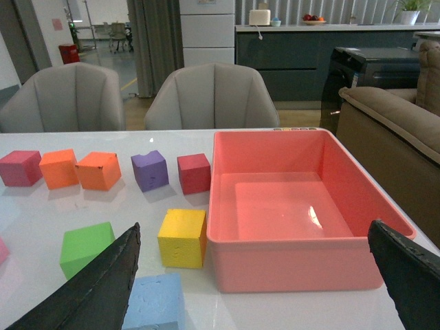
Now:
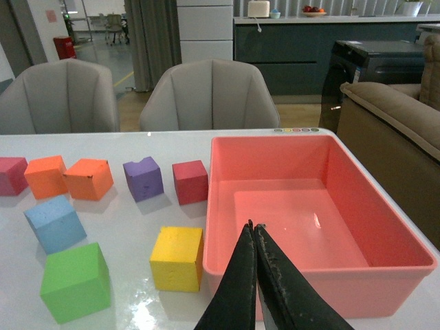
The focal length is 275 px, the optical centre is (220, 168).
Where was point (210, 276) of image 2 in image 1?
[213, 245]
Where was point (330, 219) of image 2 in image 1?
[325, 207]
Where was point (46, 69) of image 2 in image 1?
[56, 71]
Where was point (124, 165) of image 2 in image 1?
[132, 157]
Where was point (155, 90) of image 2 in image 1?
[160, 92]
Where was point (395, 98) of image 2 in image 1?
[392, 102]
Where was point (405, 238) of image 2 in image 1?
[390, 216]
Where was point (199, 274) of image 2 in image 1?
[202, 250]
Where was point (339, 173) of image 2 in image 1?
[334, 164]
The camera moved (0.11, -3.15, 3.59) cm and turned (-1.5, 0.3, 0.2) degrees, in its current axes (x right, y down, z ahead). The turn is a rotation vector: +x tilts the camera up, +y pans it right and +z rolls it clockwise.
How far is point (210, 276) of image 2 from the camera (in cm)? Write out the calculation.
In image 1: (213, 245)
Lens distortion: small
With the camera's turn undone = (213, 245) rotated by (1.5, -0.3, -0.2) degrees = (212, 237)
Disparity in y = 237 - 276 = -39 px
Pixels from centre = 237 - 168 = 69 px
Depth = (focal length × move down - pixels from centre × move ahead) / disparity = (275 × (-3.15) - 69 × 3.59) / (-39) = (-866.25 - 247.71) / (-39) = -1113.96 / (-39) = 28.6 cm
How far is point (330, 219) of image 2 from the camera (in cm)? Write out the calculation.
In image 1: (325, 207)
Lens distortion: small
With the camera's turn undone = (325, 207) rotated by (1.5, -0.3, -0.2) degrees = (323, 199)
Disparity in y = 199 - 219 = -20 px
Pixels from centre = 199 - 168 = 31 px
Depth = (focal length × move down - pixels from centre × move ahead) / disparity = (275 × (-3.15) - 31 × 3.59) / (-20) = (-866.25 - 111.29) / (-20) = -977.54 / (-20) = 48.9 cm
